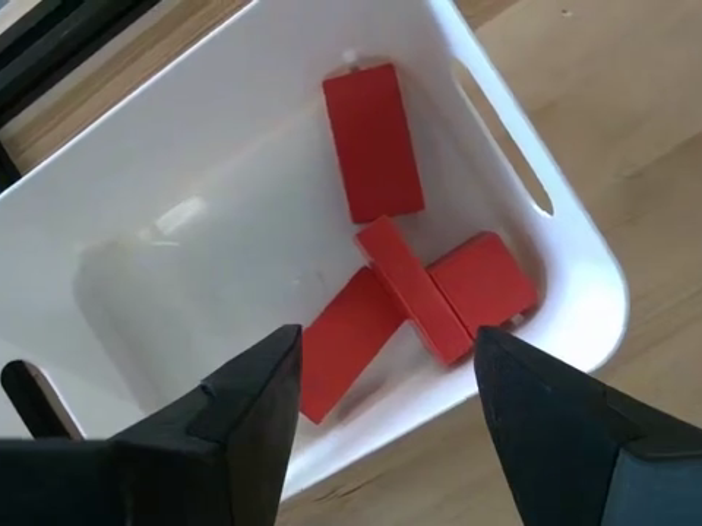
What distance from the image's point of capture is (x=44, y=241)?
187 millimetres

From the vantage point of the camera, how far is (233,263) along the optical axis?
0.223 metres

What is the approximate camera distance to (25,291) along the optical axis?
191mm

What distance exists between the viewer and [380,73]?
193 mm

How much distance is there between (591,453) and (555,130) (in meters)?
0.171

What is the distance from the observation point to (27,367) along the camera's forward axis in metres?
0.245

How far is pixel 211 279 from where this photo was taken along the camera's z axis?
0.225m

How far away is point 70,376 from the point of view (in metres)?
0.196

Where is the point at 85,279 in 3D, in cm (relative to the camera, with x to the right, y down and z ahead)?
(-12.5, 0.8, 22.2)

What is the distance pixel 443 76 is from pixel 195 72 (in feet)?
0.325

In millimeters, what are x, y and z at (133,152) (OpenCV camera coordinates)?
(-78, -40, 171)

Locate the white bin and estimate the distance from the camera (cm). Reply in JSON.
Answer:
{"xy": [569, 278], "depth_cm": 16.2}

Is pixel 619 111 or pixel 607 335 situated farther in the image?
pixel 619 111

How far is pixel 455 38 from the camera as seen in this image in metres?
0.136

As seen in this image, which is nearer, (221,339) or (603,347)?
(603,347)

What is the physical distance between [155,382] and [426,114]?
17.9cm

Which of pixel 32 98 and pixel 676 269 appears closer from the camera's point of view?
pixel 676 269

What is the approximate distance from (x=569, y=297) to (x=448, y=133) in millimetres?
88
